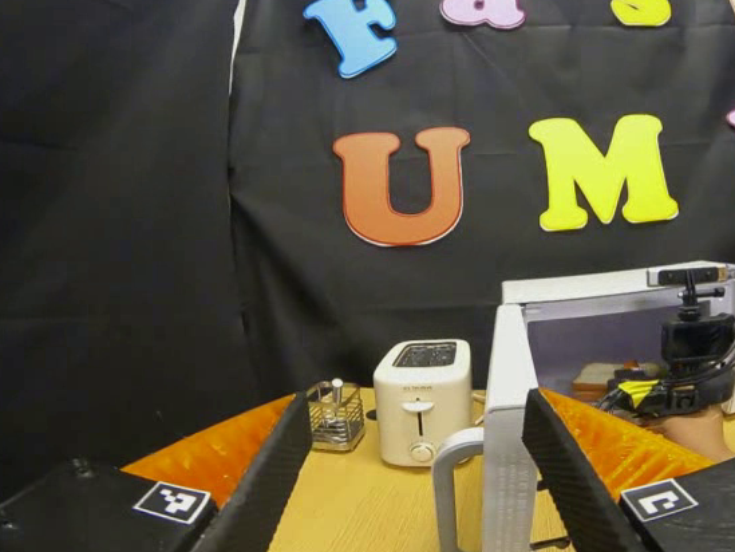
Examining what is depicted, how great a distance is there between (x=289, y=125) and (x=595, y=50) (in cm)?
78.7

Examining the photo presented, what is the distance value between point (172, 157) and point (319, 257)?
1.311 feet

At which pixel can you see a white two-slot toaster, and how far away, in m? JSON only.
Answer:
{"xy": [422, 399], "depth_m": 0.475}

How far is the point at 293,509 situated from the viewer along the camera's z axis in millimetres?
411

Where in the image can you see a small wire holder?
(335,416)

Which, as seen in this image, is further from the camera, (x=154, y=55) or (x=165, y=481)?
(x=154, y=55)

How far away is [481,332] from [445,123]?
0.535 metres

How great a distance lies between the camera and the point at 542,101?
85.2 cm

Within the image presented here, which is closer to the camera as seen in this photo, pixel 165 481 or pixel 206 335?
pixel 165 481

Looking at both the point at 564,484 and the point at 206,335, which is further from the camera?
the point at 206,335

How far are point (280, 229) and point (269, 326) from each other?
0.816 feet

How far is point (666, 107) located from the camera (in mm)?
767

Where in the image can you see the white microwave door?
[508,449]

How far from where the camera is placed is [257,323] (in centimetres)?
96.4

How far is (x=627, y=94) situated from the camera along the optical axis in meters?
0.795

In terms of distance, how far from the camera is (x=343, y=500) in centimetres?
43.3

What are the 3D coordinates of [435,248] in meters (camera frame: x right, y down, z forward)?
(0.145, -0.065, 0.904)

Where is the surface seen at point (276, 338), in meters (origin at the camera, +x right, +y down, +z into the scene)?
(-0.209, 0.165, 0.961)

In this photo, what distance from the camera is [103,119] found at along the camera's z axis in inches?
25.66

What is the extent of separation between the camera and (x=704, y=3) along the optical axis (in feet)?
2.169

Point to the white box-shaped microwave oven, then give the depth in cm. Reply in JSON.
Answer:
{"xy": [645, 328], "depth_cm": 44.8}
